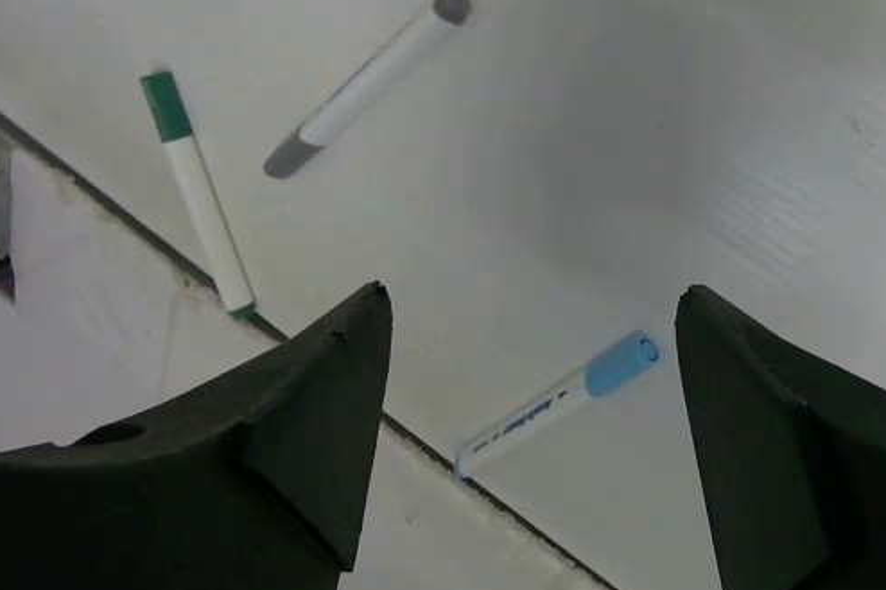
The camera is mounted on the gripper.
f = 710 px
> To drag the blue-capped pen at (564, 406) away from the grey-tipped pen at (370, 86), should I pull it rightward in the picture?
yes
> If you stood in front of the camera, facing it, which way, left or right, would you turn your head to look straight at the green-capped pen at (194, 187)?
right
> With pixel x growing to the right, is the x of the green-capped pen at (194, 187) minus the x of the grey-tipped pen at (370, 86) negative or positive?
negative
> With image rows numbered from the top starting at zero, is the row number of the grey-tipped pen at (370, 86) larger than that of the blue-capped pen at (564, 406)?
no
